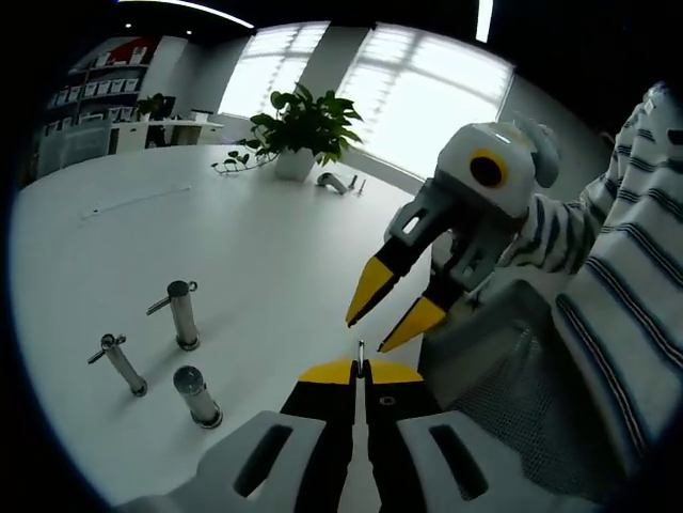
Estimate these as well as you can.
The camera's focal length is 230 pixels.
### Camera distance of the spot at (224, 124)?
281.6 cm

### If you measured straight from the spot at (224, 124) to the spot at (398, 312) with a ruler, what would you get?
413.2 cm

### Does the spot at (235, 371) fall at a range of less than 30 cm from the camera? (Y/N)
Y

